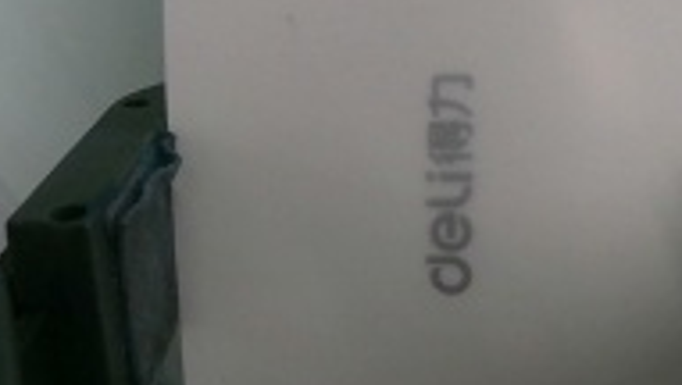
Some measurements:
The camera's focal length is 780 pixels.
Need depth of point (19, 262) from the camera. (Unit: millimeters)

Estimated at 71 mm.

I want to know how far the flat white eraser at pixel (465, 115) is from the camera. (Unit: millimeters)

Somewhere near 83 mm.

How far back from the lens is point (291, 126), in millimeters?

About 86 mm.

